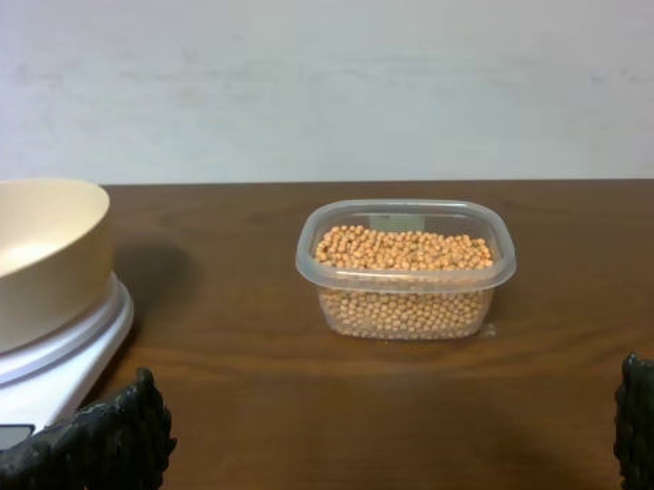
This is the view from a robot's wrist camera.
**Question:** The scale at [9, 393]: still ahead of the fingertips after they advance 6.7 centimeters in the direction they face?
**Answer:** yes

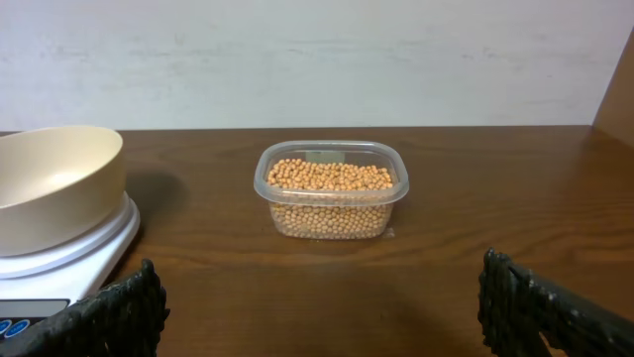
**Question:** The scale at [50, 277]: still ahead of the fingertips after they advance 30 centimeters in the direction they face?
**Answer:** no

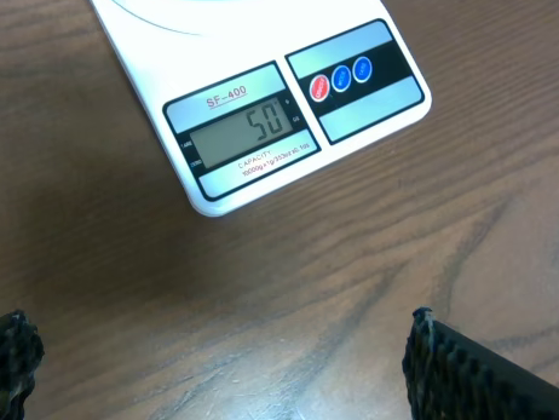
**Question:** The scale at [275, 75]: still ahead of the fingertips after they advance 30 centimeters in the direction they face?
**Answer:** no

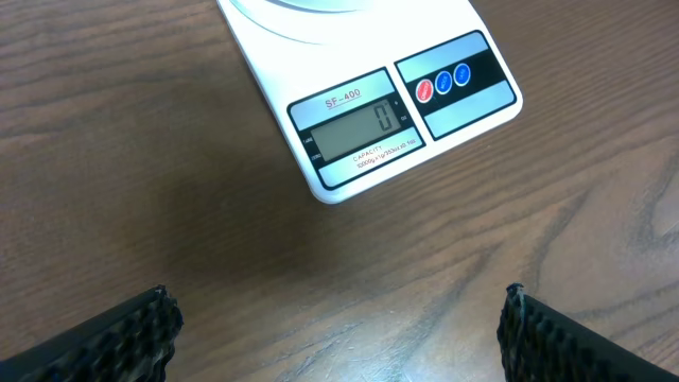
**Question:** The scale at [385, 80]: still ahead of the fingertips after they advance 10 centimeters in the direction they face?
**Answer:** yes

